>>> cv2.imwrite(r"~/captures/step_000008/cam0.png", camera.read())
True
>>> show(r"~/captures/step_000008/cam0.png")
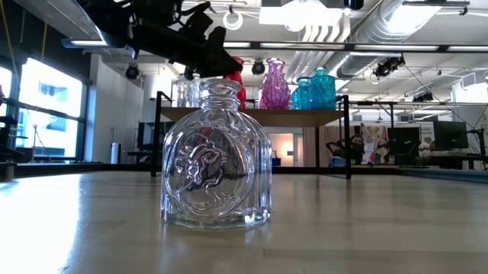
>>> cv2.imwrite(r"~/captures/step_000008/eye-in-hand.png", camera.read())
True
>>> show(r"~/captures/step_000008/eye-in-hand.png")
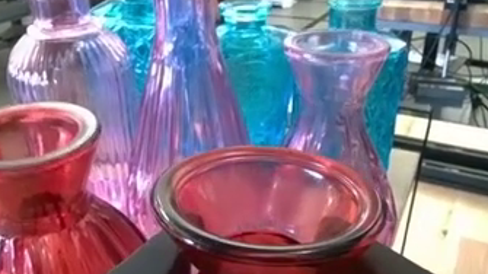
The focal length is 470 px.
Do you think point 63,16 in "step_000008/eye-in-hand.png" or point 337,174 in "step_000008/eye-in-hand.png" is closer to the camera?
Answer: Point 337,174 in "step_000008/eye-in-hand.png".
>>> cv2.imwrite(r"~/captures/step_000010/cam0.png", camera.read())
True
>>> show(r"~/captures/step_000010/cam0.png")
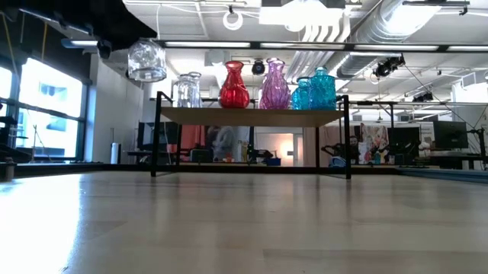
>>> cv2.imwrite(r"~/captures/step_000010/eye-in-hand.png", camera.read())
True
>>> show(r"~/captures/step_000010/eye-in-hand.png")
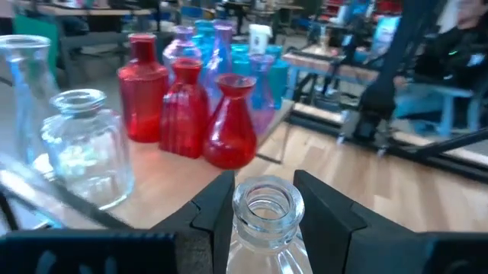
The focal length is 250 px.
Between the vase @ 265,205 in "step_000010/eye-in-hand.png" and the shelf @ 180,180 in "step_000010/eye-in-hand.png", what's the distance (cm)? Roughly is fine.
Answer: 19 cm.
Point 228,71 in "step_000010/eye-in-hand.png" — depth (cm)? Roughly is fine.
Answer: 37 cm.
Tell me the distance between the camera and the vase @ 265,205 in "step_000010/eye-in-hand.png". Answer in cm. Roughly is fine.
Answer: 9 cm.
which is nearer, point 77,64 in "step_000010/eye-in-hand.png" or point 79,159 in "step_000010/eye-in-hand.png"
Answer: Point 79,159 in "step_000010/eye-in-hand.png".
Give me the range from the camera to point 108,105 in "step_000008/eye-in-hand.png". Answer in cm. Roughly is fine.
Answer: 22 cm.
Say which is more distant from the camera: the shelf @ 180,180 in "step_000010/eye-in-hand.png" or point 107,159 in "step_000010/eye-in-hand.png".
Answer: The shelf @ 180,180 in "step_000010/eye-in-hand.png".
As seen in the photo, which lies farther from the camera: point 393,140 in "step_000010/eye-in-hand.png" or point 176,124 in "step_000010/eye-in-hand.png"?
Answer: Point 393,140 in "step_000010/eye-in-hand.png".
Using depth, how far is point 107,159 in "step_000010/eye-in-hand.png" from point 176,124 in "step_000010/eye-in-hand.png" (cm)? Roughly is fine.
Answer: 10 cm.
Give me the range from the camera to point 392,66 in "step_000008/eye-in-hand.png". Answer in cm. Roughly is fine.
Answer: 27 cm.
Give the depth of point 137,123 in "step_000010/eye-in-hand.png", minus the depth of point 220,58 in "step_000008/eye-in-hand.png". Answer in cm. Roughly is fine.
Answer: 10 cm.
